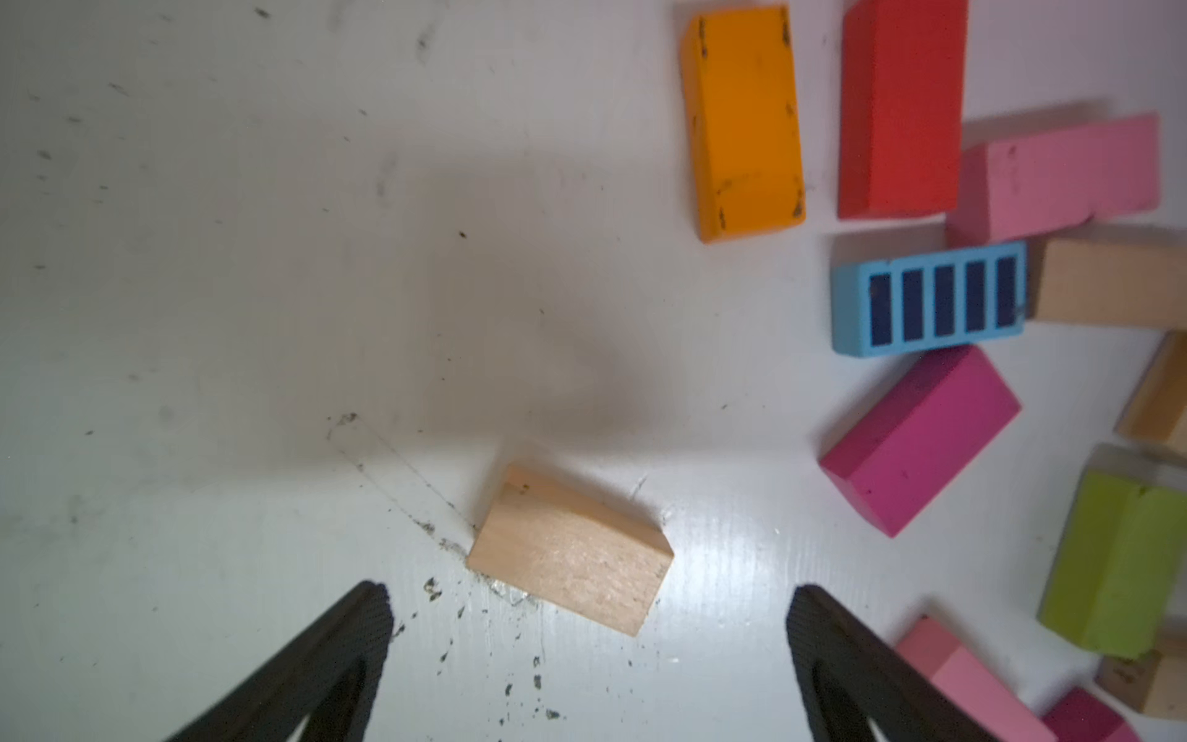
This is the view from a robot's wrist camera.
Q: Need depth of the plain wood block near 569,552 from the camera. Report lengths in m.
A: That's 0.126 m.
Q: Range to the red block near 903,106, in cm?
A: Depth: 12.2 cm.
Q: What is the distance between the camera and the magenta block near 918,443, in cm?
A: I'd estimate 13.4 cm.
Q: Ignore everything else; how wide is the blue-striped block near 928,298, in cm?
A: Best guess: 2.8 cm.
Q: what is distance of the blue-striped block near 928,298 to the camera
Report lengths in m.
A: It's about 0.130 m away.
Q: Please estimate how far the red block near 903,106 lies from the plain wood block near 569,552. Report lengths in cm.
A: Best guess: 16.0 cm.
